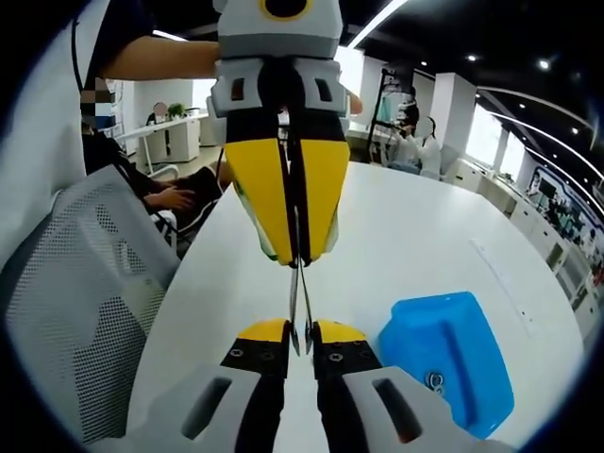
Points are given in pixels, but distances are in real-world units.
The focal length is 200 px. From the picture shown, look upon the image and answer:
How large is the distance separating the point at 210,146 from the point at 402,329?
438.2 cm

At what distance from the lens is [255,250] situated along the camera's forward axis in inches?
10.56

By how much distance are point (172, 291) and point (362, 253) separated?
0.264m

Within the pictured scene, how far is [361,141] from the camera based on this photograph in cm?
211.6

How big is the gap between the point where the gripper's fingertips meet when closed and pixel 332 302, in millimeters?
95

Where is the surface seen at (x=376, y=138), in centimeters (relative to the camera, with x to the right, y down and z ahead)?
(85.4, -109.5, 206.6)

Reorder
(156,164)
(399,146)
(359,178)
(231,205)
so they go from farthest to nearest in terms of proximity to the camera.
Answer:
(156,164) > (399,146) > (359,178) > (231,205)

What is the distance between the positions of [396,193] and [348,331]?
1.647 ft

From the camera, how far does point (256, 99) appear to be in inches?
3.09

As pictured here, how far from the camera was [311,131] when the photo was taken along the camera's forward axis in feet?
0.257

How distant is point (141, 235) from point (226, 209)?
17.7cm

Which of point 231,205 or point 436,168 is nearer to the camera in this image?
point 231,205

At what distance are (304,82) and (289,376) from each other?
8.49 inches

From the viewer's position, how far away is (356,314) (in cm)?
20.2

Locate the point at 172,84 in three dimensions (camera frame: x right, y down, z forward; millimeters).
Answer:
(-3039, -3395, 2903)

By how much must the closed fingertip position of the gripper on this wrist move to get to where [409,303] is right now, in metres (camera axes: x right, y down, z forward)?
(0.092, 0.004, 0.030)

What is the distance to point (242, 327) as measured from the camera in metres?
0.176

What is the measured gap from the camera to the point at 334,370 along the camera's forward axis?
61 millimetres

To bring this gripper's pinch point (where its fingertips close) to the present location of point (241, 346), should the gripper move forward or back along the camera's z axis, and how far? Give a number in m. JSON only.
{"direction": "back", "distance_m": 0.053}

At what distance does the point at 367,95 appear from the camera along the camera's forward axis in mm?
3299

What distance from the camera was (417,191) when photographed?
1.858ft

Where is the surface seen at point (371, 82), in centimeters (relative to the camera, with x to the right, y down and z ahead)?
(140.5, -308.0, 312.3)

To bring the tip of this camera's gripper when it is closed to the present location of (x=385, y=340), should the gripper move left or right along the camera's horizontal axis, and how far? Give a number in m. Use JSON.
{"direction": "right", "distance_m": 0.076}

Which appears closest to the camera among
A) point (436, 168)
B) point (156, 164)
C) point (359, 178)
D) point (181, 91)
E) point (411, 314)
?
point (411, 314)

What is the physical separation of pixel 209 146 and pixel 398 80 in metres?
3.630

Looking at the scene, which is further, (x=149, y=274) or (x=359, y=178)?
(x=359, y=178)

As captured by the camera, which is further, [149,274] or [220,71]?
[149,274]
